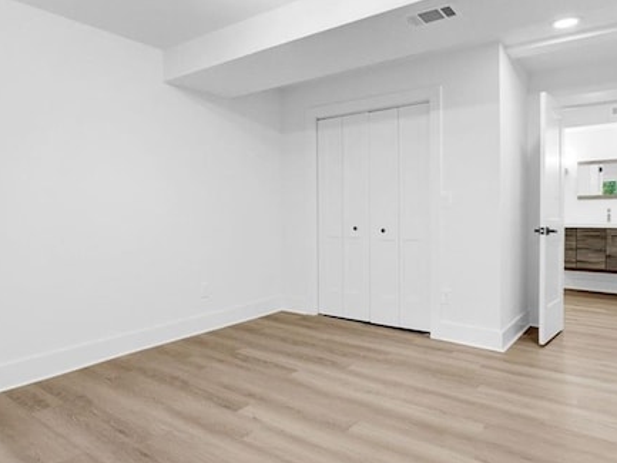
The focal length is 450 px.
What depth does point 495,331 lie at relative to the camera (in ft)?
12.3

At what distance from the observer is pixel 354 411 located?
2.63 metres

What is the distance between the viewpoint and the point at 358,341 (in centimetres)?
404

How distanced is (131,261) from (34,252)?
0.77 metres

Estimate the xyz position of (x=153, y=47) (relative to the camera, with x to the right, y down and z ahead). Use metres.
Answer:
(-1.35, -1.59, 3.83)

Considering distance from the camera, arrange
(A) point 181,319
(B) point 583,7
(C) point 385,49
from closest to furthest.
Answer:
(B) point 583,7, (C) point 385,49, (A) point 181,319

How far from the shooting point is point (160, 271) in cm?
397

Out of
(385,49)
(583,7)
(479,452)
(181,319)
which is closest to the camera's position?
(479,452)

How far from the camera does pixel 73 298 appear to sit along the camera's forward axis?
11.0 feet

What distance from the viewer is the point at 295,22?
304 centimetres

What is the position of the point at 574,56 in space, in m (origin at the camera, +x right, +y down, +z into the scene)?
(2.30, -1.52, 3.96)

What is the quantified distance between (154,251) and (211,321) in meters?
0.93

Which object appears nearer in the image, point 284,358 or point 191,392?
point 191,392

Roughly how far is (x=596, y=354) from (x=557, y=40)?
249 cm

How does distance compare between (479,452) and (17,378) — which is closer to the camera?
(479,452)

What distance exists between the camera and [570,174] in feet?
23.0

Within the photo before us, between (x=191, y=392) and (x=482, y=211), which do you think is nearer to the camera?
(x=191, y=392)

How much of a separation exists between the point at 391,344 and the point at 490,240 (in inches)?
47.4

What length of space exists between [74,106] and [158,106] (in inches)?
29.8

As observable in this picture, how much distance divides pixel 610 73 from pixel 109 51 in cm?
431

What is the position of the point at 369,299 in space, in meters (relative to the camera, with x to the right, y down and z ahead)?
(0.61, 0.69, 4.63)

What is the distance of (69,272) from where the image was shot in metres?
3.32

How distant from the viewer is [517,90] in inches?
164
